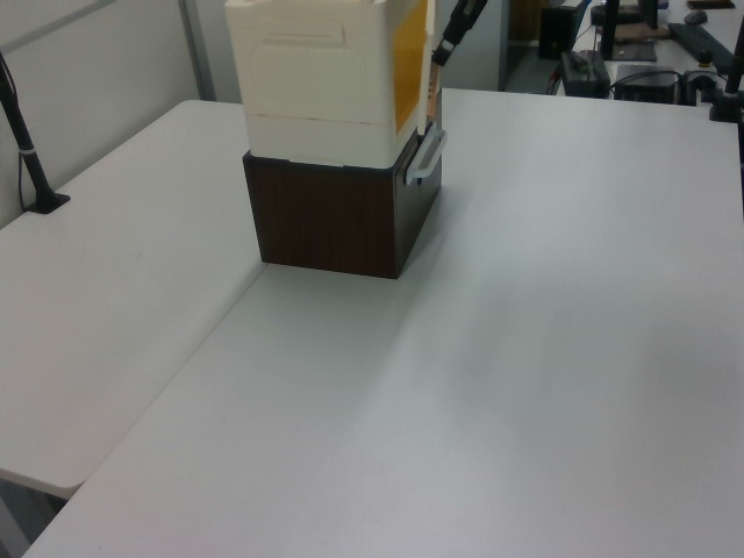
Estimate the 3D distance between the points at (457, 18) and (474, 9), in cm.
3.1
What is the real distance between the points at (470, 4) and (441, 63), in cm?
10.5
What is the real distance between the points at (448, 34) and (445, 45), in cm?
2.9
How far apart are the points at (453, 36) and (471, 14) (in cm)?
5.0
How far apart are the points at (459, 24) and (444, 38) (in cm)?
5.5
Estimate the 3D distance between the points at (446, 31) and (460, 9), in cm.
4.5
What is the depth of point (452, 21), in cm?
96.2
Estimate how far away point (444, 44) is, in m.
1.012
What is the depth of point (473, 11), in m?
0.966
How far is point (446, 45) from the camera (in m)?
1.017
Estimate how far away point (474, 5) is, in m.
0.963
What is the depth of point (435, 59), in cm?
103.4
